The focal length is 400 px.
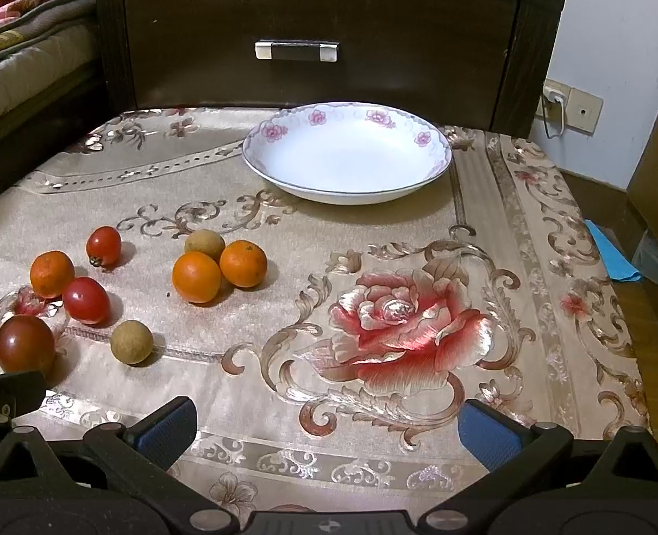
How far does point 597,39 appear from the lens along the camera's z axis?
0.59 metres

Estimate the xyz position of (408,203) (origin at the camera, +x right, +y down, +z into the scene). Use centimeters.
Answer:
(6.5, -5.3, 32.3)

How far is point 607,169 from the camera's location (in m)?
0.76

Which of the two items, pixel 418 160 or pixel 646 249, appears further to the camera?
pixel 646 249

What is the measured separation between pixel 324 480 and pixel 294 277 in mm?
134

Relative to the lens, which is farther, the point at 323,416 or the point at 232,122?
the point at 232,122

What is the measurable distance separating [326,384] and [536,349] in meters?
0.13

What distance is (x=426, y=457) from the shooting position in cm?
17.2

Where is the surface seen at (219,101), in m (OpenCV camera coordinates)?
(-0.132, -0.203, 0.450)

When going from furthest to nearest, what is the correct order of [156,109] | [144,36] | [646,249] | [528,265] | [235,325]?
[646,249]
[156,109]
[144,36]
[528,265]
[235,325]

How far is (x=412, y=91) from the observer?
40.7 centimetres

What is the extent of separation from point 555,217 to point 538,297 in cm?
11.2

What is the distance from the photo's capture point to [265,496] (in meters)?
0.16

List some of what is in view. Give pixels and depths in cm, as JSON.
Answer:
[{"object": "empty white floral plate", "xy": [349, 193], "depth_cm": 27.2}, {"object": "dark red tomato", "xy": [24, 345], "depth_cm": 17.5}, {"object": "blue sheet", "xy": [613, 253], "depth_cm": 74.4}]

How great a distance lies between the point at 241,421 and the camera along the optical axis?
0.19m

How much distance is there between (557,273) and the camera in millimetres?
263

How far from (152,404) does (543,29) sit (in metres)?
0.47

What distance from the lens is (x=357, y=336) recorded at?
227mm
